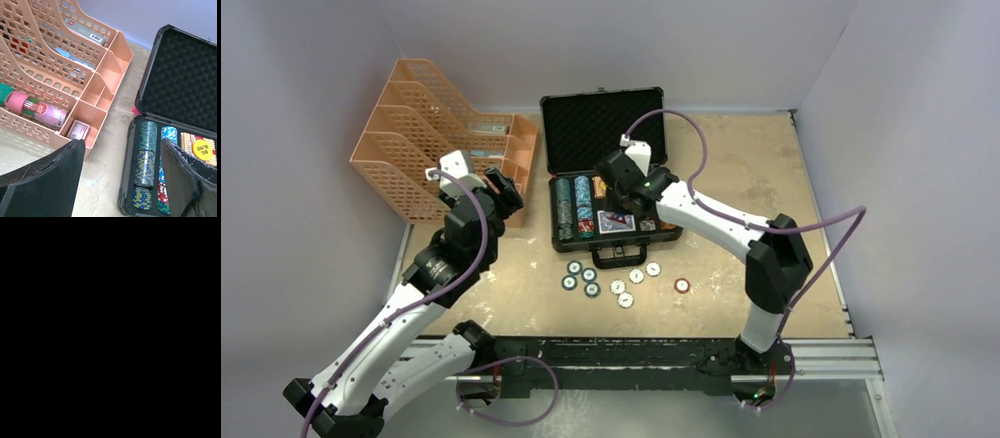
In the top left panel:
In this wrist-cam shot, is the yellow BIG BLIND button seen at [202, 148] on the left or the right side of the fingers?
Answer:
Right, that's it.
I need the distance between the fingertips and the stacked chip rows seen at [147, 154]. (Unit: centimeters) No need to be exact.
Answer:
I'd put it at 26 cm.
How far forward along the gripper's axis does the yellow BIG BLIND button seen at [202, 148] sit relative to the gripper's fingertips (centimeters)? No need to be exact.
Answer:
15 cm or so.
